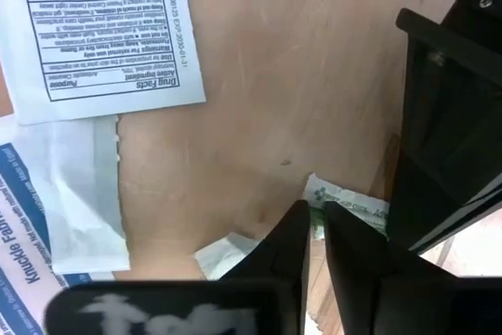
the small white packet seen at <67, 150> left-right offset = 0.07 meters to the left
